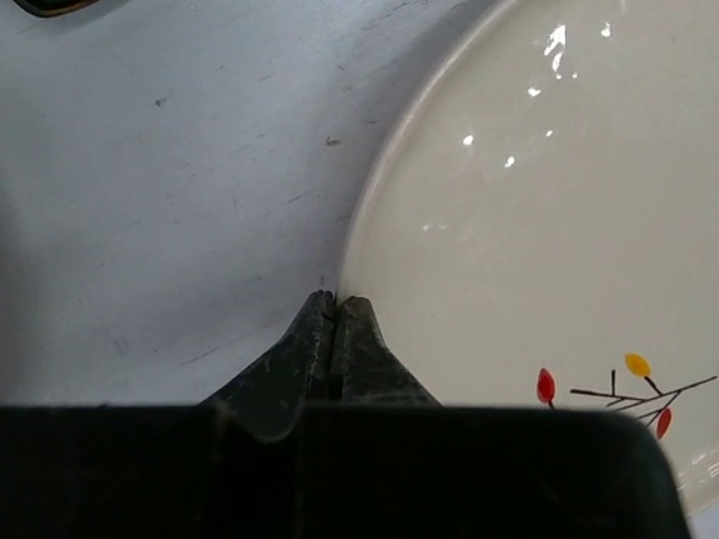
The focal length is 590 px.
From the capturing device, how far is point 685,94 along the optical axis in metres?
0.170

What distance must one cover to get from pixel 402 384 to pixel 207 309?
4.16 inches

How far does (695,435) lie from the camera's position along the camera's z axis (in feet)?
0.761

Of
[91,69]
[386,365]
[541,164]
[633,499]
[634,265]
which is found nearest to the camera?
[633,499]

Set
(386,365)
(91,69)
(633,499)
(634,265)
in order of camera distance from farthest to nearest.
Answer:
(634,265) → (91,69) → (386,365) → (633,499)

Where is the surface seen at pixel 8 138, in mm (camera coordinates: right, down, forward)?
(-91, -34, 150)

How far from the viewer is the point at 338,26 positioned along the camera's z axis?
0.501 ft

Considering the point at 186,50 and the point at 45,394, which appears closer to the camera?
the point at 186,50

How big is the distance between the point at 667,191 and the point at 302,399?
0.493 feet

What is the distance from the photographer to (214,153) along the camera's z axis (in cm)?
16.1

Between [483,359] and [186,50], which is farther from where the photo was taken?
[483,359]

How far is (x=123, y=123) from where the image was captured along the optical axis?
154 mm

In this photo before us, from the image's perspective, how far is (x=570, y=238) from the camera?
0.592ft

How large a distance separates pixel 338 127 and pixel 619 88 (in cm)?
8.2

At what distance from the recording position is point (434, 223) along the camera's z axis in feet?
0.547

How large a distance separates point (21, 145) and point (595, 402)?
19.9 cm

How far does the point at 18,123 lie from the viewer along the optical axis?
149 mm

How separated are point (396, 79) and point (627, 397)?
142 millimetres

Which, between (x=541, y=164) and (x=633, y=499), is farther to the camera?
(x=541, y=164)

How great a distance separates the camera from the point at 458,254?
0.172m

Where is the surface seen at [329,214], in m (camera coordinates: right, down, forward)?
(-0.009, -0.017, 0.174)

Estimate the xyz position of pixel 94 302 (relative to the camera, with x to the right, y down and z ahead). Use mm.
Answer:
(-78, 10, 173)

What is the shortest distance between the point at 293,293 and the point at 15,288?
0.261ft
